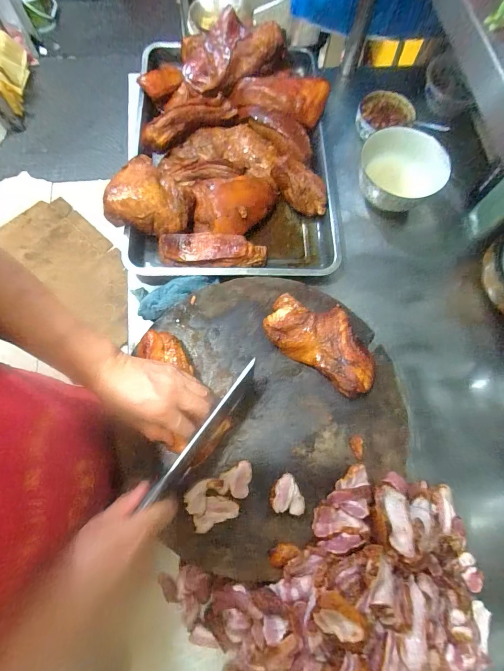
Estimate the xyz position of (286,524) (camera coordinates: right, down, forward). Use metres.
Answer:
(0.045, 0.246, 0.430)

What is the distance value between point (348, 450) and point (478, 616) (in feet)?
0.953

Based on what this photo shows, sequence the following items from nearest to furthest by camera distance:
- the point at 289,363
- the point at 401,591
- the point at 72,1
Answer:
the point at 401,591
the point at 289,363
the point at 72,1

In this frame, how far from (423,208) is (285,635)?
28.52 inches

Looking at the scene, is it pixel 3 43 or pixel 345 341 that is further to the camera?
pixel 3 43

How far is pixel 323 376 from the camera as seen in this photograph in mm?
498

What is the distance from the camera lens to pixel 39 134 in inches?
68.15

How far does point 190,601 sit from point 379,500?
29.5 centimetres

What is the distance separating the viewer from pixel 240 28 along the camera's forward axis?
2.113ft

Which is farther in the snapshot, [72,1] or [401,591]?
[72,1]

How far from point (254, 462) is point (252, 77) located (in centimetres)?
74.8

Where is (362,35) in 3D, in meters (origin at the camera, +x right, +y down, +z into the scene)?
(0.252, -0.686, 0.755)

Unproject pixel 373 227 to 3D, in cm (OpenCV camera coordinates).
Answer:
(24.2, -21.5, 66.0)

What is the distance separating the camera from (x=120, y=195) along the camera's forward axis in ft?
1.885

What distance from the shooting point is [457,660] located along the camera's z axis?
0.358 metres

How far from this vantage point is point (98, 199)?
156.1 centimetres

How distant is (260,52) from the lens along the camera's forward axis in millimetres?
663

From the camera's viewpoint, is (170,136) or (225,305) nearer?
(225,305)

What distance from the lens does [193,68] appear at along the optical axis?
0.681m

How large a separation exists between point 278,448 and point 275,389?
84 mm

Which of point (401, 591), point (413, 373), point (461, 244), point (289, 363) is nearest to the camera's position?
point (401, 591)

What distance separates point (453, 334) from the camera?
0.605 meters

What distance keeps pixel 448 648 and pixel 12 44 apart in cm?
243.5
